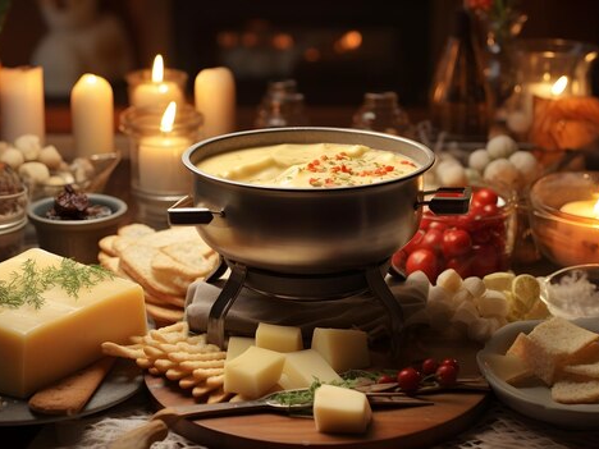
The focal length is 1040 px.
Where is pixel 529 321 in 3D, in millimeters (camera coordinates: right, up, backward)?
(392, -166, -1783)

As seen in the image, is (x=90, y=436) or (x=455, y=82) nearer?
(x=90, y=436)

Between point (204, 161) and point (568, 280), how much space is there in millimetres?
733

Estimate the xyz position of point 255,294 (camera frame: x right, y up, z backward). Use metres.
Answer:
(-0.08, -0.12, -1.79)

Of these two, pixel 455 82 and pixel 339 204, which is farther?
pixel 455 82

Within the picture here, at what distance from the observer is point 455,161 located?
7.97 feet

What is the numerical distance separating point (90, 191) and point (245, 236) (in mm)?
880

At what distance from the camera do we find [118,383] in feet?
5.49

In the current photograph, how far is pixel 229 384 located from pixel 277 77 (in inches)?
129

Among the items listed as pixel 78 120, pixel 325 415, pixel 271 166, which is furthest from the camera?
pixel 78 120

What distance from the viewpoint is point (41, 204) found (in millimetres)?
2181

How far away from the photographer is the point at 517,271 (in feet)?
7.13

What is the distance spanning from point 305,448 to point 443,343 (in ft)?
1.40

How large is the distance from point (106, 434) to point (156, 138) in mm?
963

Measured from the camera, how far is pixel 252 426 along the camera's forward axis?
1531mm

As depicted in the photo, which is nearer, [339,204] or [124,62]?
[339,204]

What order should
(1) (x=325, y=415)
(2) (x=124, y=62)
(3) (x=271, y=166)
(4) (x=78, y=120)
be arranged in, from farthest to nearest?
1. (2) (x=124, y=62)
2. (4) (x=78, y=120)
3. (3) (x=271, y=166)
4. (1) (x=325, y=415)

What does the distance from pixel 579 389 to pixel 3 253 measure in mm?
1173

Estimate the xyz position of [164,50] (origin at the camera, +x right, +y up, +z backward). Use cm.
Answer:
(-60, 78, -462)

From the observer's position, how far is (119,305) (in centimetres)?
173

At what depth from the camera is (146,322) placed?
5.92 feet

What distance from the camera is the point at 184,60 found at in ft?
15.0

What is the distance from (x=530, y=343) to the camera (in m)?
1.65
